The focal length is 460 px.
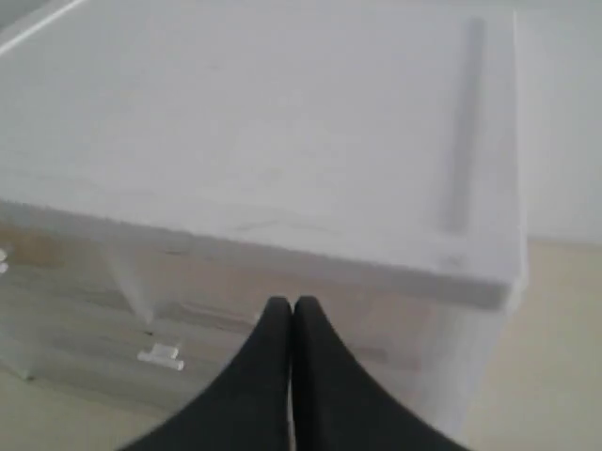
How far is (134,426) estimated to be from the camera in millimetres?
370

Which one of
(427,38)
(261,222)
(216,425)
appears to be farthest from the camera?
(427,38)

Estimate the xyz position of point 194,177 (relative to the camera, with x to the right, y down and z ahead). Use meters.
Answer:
(-0.049, -0.013, 0.213)

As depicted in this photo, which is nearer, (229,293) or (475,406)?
(229,293)

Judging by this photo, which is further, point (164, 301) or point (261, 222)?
point (164, 301)

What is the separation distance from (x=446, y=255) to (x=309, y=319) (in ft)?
0.28

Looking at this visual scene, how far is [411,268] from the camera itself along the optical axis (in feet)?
0.56

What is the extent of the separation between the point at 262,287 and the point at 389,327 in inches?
2.56

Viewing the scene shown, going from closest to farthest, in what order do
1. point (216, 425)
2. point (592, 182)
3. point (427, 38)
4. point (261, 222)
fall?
1. point (216, 425)
2. point (261, 222)
3. point (427, 38)
4. point (592, 182)

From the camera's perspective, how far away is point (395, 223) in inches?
7.17

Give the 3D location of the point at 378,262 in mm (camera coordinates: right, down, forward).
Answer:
(29, 21, 173)

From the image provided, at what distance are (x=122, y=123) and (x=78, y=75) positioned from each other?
73mm

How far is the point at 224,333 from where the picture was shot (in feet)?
0.87

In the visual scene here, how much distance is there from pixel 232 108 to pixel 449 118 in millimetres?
115

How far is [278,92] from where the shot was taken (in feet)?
0.88

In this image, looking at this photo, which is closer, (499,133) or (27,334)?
(499,133)

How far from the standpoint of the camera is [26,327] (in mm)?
335

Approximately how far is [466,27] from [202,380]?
301 millimetres

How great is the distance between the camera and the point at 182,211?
19.7 cm

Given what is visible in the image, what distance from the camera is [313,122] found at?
0.24 m

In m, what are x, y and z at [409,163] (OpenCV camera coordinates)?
(0.050, -0.019, 0.211)

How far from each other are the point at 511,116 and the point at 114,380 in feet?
1.14

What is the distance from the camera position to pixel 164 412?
0.37 m
